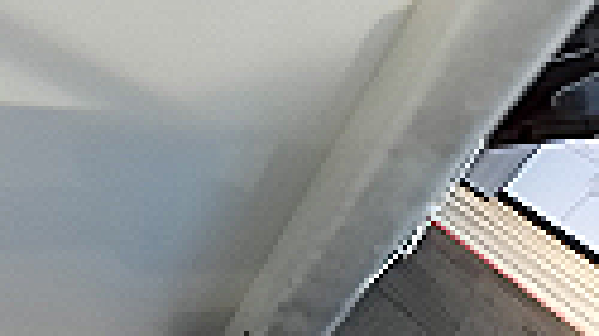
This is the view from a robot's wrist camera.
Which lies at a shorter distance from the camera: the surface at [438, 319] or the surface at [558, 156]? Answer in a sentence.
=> Depth-wise, of the surface at [438, 319] and the surface at [558, 156], the nearer is the surface at [438, 319].
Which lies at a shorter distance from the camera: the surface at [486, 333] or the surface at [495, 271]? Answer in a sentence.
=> Depth-wise, of the surface at [486, 333] and the surface at [495, 271], the nearer is the surface at [486, 333].
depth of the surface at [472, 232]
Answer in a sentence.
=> Along the camera's viewing axis, the surface at [472, 232] is 3.01m out.
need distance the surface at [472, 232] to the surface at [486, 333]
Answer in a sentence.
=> Measured in 3D, the distance from the surface at [472, 232] to the surface at [486, 333] is 1.10m.
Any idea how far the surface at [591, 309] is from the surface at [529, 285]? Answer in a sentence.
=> The 3D distance between the surface at [591, 309] and the surface at [529, 285] comes to 0.47m.
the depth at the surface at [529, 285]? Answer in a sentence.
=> The photo places the surface at [529, 285] at a depth of 2.74m.
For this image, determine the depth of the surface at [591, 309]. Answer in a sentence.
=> Looking through the camera, the surface at [591, 309] is about 2.82m away.
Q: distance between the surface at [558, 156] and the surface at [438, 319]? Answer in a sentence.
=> The surface at [558, 156] and the surface at [438, 319] sit about 2.19m from each other.
